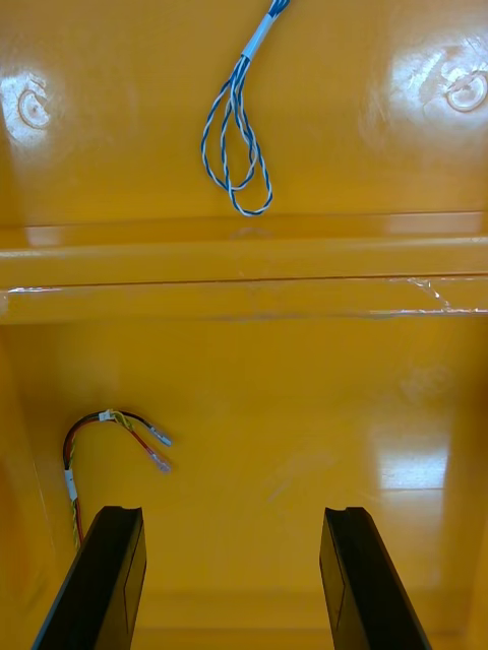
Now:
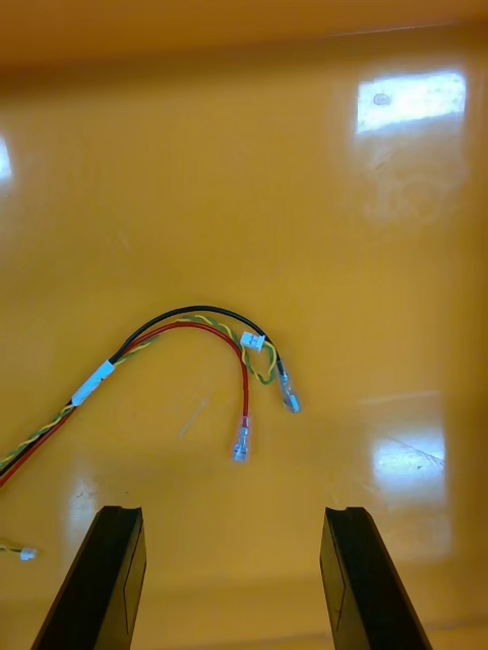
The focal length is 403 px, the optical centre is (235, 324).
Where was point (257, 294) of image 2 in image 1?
[334, 426]
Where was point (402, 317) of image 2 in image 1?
[423, 445]
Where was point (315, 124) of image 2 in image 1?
[384, 337]
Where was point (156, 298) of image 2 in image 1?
[271, 423]
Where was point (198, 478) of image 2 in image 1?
[280, 528]
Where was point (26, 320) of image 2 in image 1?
[189, 429]
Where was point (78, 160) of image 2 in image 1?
[237, 346]
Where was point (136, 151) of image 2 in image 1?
[273, 344]
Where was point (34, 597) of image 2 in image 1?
[160, 589]
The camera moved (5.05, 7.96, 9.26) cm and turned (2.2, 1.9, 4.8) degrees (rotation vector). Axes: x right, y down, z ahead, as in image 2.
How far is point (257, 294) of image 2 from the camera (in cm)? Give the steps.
Match in image 1: (334, 426)
Lens distortion: small
Without the rotation = (334, 426) rotated by (-2.2, -1.9, -4.8) degrees = (330, 434)
Disparity in y = 434 − 294 = 140 px
Pixels from centre = 434 − 324 = 110 px
Depth = (focal length × move down − pixels from centre × move ahead) / disparity = (403 × 7.96 − 110 × 9.26) / 140 = (3207.88 − 1018.6) / 140 = 2189.28 / 140 = 15.6 cm
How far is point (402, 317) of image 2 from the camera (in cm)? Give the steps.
Match in image 1: (423, 445)
Lens distortion: small
Without the rotation = (423, 445) rotated by (-2.2, -1.9, -4.8) degrees = (419, 444)
Disparity in y = 444 − 317 = 127 px
Pixels from centre = 444 − 324 = 120 px
Depth = (focal length × move down − pixels from centre × move ahead) / disparity = (403 × 7.96 − 120 × 9.26) / 127 = (3207.88 − 1111.2) / 127 = 2096.68 / 127 = 16.5 cm
